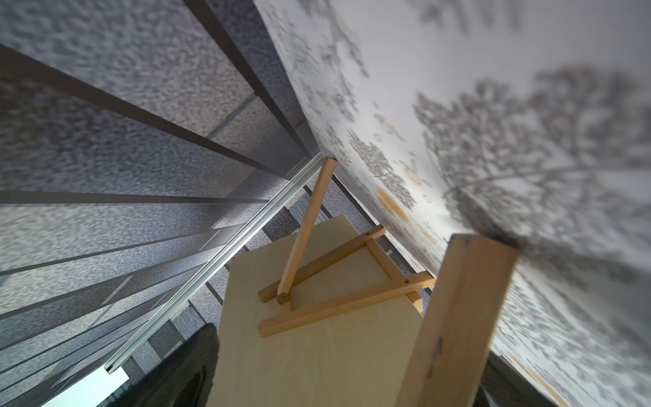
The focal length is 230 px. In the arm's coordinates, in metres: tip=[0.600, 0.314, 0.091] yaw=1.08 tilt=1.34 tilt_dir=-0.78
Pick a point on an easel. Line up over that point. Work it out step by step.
Easel: at (453, 342)
Going straight down, the gripper lands at: (464, 221)
Error right in the image ≈ 0.014 m (measured in the arm's xy plane; from this camera angle, the point appears left of the landing spot)
Error up in the image ≈ 0.022 m (measured in the arm's xy plane; from this camera angle, the point appears below the landing spot)
Image right, in the arm's axes = (cos(yaw), sin(yaw)) = (cos(1.08), sin(1.08)) = (0.471, 0.882)
Image up, in the arm's axes = (-sin(yaw), cos(yaw)) = (-0.882, 0.471)
Move = error right × image right + error up × image up = 0.014 × (0.471, 0.882) + 0.022 × (-0.882, 0.471) = (-0.013, 0.023) m
New position = tip + move = (0.600, 0.314) + (-0.013, 0.023) = (0.587, 0.337) m
Distance to move = √((-0.013)² + 0.023²) = 0.026 m
Lined up before moving (within 0.02 m)? 0.026 ≥ 0.02, so no
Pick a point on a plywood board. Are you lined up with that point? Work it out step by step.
Plywood board: at (337, 361)
Going straight down, the gripper lands at: (464, 221)
Error right in the image ≈ 0.121 m (measured in the arm's xy plane; from this camera angle, the point appears left of the landing spot)
Error up in the image ≈ -0.179 m
Image right, in the arm's axes = (cos(yaw), sin(yaw)) = (cos(1.08), sin(1.08)) = (0.471, 0.882)
Image up, in the arm's axes = (-sin(yaw), cos(yaw)) = (-0.882, 0.471)
Move = error right × image right + error up × image up = 0.121 × (0.471, 0.882) + (-0.179) × (-0.882, 0.471) = (0.215, 0.022) m
New position = tip + move = (0.600, 0.314) + (0.215, 0.022) = (0.815, 0.336) m
Distance to move = √(0.215² + 0.022²) = 0.216 m
Lined up (within 0.02 m)? 0.216 ≥ 0.02, so no
